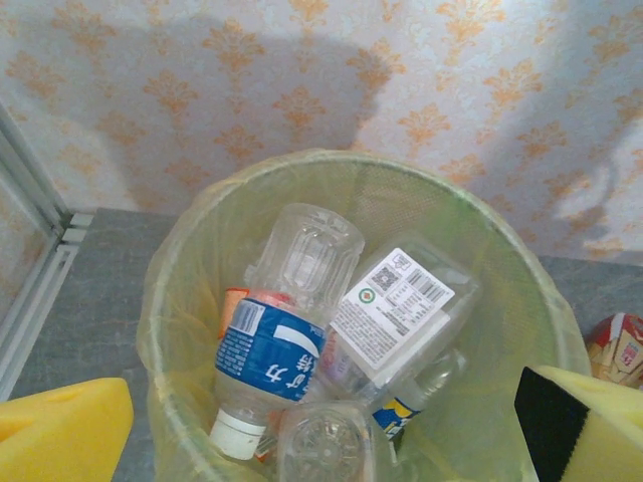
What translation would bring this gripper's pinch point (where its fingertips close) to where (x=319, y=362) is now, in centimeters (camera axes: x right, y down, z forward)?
(0.1, 5.4, 19.8)

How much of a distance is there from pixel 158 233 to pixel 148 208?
45 millimetres

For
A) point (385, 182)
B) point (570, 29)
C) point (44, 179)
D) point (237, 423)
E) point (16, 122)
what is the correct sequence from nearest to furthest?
1. point (237, 423)
2. point (385, 182)
3. point (570, 29)
4. point (16, 122)
5. point (44, 179)

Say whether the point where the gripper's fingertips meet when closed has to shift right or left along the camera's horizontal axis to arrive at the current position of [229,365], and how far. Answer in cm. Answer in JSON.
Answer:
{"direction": "left", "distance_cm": 5.3}

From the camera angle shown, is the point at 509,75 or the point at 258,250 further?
the point at 509,75

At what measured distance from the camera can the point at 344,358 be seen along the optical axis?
29.0 cm

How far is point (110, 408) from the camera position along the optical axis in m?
0.087

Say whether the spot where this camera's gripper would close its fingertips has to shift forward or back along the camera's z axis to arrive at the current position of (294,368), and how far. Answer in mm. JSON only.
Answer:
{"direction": "forward", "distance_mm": 140}

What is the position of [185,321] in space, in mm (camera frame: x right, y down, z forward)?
(-84, 51, 253)

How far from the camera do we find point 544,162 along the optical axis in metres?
0.485

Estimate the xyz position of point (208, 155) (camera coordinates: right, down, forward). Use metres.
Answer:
(-0.138, -0.111, 0.505)

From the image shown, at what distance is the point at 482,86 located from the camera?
40.7 centimetres

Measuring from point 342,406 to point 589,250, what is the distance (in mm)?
580

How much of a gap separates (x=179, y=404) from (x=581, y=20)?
0.440m

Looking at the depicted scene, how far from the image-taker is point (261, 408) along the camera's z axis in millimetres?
233

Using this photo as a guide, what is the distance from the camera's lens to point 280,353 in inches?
9.08

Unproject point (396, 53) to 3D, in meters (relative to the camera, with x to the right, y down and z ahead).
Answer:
(0.077, -0.183, 0.382)

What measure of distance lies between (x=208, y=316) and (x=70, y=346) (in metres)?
0.304

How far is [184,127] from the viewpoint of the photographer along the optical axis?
1.536 feet

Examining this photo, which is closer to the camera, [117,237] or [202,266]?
[202,266]

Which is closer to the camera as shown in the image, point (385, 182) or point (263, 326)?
point (263, 326)

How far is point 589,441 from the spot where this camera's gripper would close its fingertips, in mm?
53

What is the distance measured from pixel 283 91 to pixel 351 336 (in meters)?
0.271

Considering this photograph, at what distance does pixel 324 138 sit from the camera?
0.472 meters

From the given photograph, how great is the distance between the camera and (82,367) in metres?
0.470

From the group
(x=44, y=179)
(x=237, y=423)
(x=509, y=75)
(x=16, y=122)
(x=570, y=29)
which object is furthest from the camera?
(x=44, y=179)

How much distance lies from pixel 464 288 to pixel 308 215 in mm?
131
